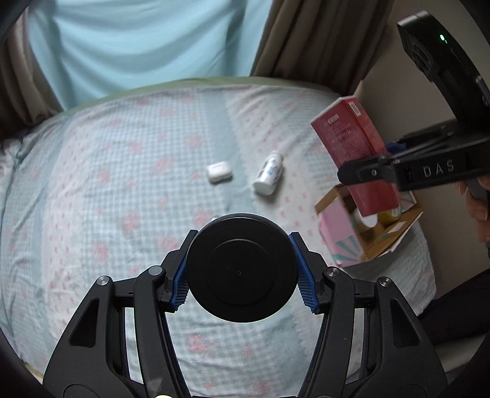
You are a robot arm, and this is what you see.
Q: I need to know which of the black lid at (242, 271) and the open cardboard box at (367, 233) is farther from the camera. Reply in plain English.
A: The open cardboard box is the more distant one.
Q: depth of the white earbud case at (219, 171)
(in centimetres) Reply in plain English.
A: The camera is 42.9 centimetres from the white earbud case at (219, 171).
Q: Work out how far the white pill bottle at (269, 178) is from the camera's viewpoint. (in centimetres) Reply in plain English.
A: 40.9 centimetres.
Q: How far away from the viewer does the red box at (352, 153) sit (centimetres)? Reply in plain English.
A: 14.7 centimetres or so.
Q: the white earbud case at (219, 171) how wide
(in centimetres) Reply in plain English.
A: Around 5.9 centimetres, I'd say.
